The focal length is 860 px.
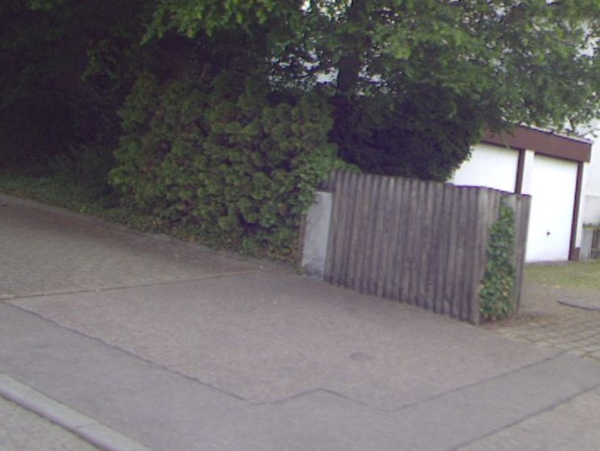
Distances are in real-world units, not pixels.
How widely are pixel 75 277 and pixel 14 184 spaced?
5.04 meters

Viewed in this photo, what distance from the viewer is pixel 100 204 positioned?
1211 centimetres

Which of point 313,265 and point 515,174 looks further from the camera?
point 515,174

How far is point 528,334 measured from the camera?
7.75m

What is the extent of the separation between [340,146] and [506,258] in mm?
2619

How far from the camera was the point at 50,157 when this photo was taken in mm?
15506

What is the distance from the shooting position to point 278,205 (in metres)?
9.33

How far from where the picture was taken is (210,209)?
994 centimetres

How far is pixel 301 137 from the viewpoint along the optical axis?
9183mm

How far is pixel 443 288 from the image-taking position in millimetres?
8081

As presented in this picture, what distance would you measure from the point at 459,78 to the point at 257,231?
290cm

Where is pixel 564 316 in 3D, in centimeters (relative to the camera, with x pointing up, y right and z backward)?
(-95, 286, -902)

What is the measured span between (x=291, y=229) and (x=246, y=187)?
2.28 feet

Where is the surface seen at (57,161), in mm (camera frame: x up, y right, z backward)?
(1065, -4029, -15458)

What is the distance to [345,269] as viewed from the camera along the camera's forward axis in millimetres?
8867

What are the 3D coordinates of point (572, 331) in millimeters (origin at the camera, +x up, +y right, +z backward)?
(-1019, 2683, -8208)

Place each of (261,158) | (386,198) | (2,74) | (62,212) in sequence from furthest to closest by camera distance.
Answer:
(2,74) → (62,212) → (261,158) → (386,198)

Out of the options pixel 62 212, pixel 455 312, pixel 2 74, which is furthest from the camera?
pixel 2 74

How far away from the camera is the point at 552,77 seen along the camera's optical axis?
10.0 meters

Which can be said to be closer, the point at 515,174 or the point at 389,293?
the point at 389,293

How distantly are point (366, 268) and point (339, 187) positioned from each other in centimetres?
88

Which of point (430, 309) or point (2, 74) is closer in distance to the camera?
point (430, 309)

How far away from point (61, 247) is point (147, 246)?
928 millimetres
